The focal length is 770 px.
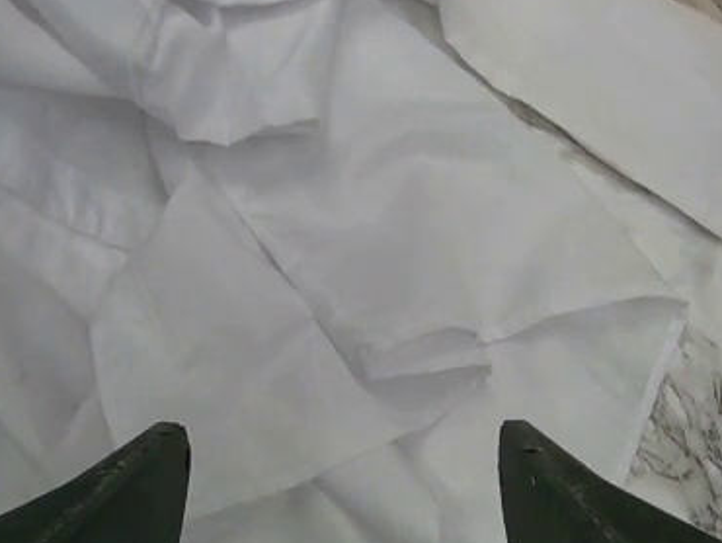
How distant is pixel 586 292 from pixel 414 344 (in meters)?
0.097

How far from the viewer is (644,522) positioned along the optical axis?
0.090m

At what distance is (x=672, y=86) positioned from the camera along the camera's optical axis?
40.1 centimetres

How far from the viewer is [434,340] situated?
0.321m

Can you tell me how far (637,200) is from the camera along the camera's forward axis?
39.1 cm

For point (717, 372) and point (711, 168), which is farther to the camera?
point (711, 168)

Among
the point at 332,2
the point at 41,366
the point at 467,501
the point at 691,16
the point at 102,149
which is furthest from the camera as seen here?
the point at 691,16

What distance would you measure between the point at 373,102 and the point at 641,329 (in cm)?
16.7

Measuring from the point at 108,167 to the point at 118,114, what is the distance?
0.078ft

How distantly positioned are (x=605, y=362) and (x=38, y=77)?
0.898 feet

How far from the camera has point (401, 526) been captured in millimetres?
280

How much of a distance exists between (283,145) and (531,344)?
14.5 cm

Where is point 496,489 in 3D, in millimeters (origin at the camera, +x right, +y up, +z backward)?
(60, -95, -328)

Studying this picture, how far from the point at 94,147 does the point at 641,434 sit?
27.9 centimetres

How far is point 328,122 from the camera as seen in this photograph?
36.1cm

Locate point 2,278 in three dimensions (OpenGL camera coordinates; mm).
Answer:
(-136, -3, -292)

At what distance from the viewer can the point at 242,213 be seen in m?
0.341

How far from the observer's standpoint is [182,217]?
12.17 inches

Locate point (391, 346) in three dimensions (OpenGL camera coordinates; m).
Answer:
(0.012, -0.030, -0.298)

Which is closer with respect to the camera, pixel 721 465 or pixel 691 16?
pixel 721 465

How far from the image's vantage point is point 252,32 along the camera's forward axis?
1.197 ft

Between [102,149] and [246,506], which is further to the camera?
[102,149]

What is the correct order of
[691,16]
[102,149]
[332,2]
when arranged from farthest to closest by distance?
[691,16], [332,2], [102,149]
